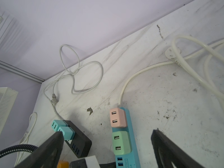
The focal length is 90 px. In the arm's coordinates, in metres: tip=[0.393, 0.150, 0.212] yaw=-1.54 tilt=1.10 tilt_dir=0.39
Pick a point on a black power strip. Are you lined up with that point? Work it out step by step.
Black power strip: pixel (81, 143)
Going straight down, the gripper lands at: (150, 137)
Offset right in the picture ≈ -0.205 m
Offset up in the picture ≈ -0.016 m
Picture right, in the arm's axes = (cos(yaw), sin(yaw)) = (cos(-1.54), sin(-1.54)) = (0.031, -1.000)
Picture up, in the arm's axes = (-sin(yaw), cos(yaw)) = (1.000, 0.031)
Move = offset right · picture right + offset up · picture up = -0.205 · (0.031, -1.000) + (-0.016) · (1.000, 0.031) = (-0.022, 0.205) m
Goal = tip + move = (0.393, 0.150) + (-0.022, 0.205) = (0.371, 0.355) m
Length of the move = √((-0.022)² + 0.205²) = 0.206 m
Lined up (within 0.02 m)? 0.206 ≥ 0.02, so no
